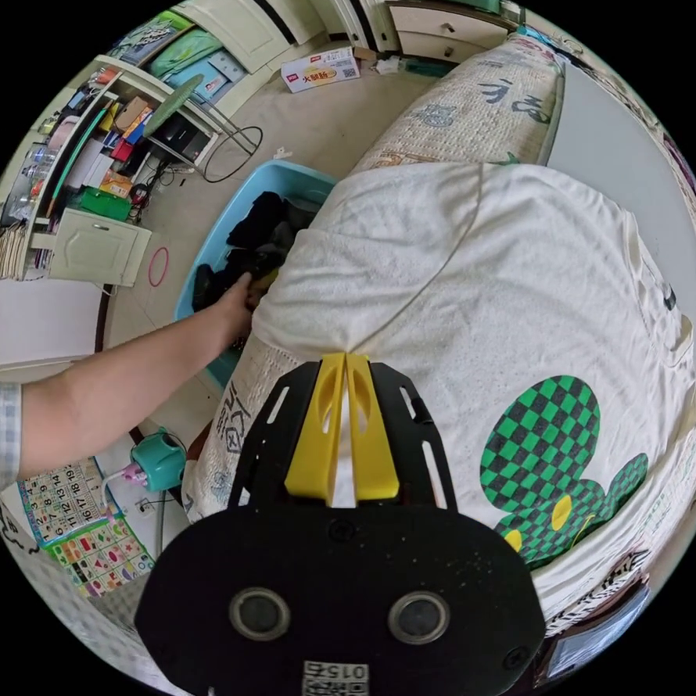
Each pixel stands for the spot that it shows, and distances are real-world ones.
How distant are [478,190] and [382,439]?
212 millimetres

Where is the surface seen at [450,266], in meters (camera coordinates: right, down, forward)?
(0.079, -0.064, 0.155)

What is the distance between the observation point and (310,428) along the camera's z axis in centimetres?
7.6

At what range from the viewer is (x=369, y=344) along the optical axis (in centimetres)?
17.1

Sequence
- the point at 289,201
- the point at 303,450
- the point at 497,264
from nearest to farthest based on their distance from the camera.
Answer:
the point at 303,450, the point at 497,264, the point at 289,201

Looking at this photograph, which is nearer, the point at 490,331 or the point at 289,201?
the point at 490,331

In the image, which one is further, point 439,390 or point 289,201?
point 289,201

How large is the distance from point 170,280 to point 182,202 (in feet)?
1.714

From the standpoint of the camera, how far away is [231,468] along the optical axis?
220 mm

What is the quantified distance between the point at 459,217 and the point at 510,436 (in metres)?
0.182

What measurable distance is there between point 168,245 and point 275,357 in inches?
57.22

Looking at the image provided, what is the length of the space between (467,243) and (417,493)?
6.89 inches

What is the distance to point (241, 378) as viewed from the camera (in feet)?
0.738

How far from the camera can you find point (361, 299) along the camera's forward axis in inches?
6.97

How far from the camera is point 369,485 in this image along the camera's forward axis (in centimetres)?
5.8

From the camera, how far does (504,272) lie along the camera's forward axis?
14.1cm

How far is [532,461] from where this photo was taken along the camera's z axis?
0.130m

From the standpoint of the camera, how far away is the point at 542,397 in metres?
0.131

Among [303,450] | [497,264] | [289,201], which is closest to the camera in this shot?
[303,450]

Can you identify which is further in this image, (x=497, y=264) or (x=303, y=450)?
(x=497, y=264)

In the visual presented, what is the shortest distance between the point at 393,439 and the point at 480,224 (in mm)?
179

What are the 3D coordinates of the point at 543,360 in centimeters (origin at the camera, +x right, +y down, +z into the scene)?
(15.2, 0.7, 13.2)

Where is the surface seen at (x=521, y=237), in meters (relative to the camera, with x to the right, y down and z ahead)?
(0.140, -0.093, 0.135)
